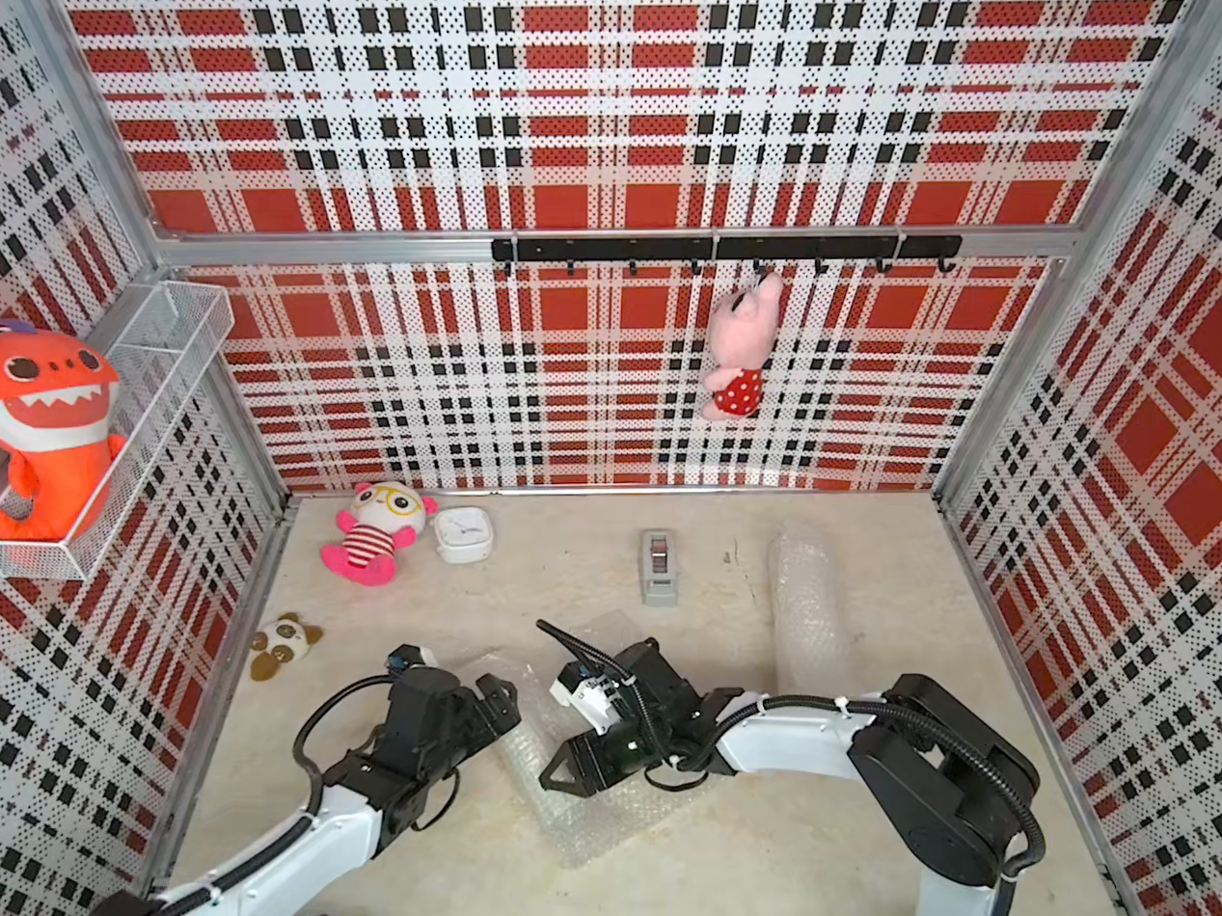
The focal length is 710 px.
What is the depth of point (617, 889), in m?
0.827
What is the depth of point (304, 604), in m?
1.095
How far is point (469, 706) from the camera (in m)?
0.781
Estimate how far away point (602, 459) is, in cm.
126.3
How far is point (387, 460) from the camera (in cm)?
124.0
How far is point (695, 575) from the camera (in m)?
1.124
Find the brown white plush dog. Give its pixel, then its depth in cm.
(285, 639), 101.3 cm
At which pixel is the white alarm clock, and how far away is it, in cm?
(465, 531), 114.1 cm
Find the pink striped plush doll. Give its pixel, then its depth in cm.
(384, 518), 111.8 cm
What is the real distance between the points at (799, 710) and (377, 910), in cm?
54.6
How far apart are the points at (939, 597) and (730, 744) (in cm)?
60.7
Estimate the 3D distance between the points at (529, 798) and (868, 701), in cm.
46.2
